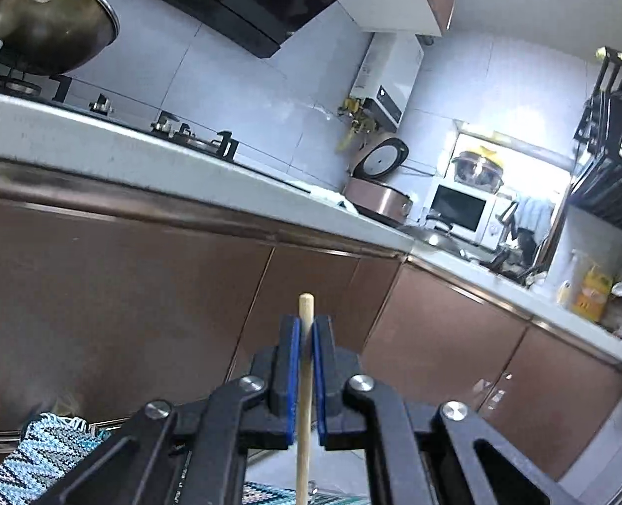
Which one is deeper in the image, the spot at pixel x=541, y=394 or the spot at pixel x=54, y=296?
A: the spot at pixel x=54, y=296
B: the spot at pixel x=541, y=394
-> B
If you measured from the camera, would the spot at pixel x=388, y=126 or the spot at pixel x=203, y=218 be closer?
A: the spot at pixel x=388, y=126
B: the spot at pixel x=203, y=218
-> B
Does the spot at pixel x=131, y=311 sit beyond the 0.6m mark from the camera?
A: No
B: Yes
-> A
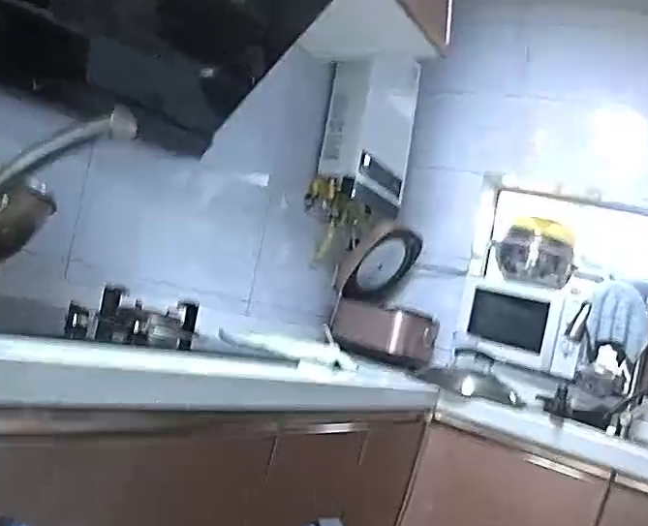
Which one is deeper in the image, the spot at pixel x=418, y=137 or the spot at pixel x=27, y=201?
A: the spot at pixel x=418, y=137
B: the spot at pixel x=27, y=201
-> A
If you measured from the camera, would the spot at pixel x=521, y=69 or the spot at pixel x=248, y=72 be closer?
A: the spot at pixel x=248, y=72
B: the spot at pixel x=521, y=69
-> A
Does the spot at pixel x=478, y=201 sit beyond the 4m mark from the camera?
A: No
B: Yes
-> A
